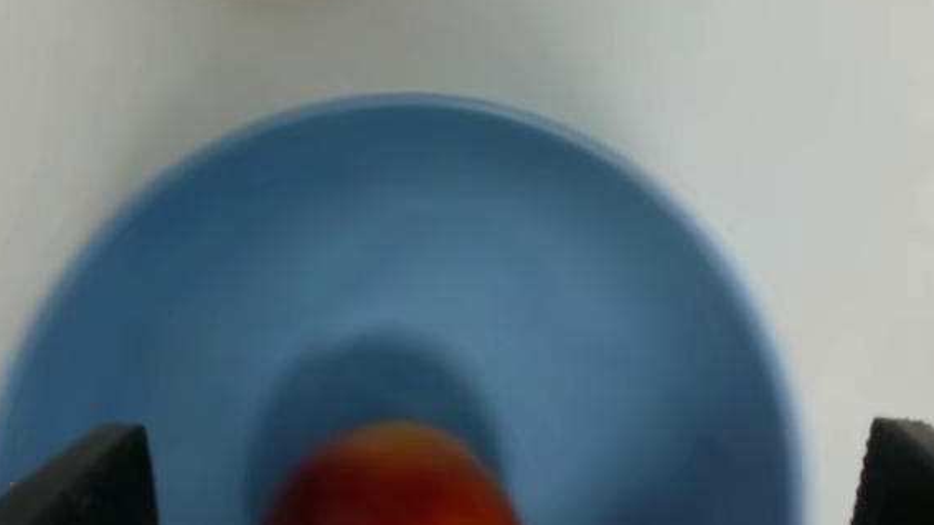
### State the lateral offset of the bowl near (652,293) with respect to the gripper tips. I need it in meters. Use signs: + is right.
+0.048

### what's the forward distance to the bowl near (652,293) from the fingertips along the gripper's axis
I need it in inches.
6.0

